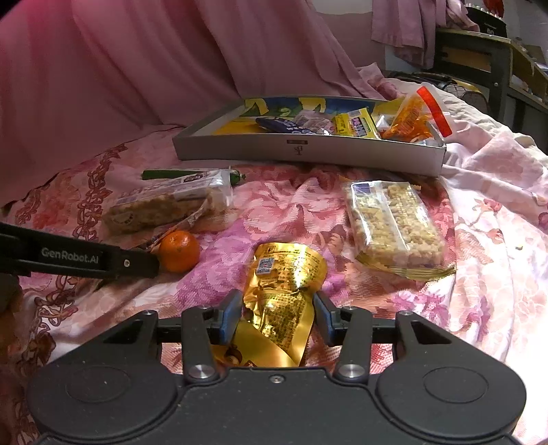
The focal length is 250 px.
**Question:** Next: depth of the shallow grey cardboard tray at pixel 308,150 minus depth of the spot at 260,217. A rough figure will do.
**Answer:** Approximately 5 cm

**Question:** What's the depth to the pink floral bedspread at pixel 480,274? A rough figure will do.
**Answer:** Approximately 15 cm

**Question:** depth check: the spot at 190,349 beyond the crumpled gold foil pouch at pixel 284,284? Return a boolean.
**Answer:** False

**Question:** Estimate depth: the spot at 318,356. A rough figure will do.
**Answer:** Approximately 12 cm

**Question:** the spot at 176,114 vs the spot at 115,269, which is further away
**Answer:** The spot at 176,114

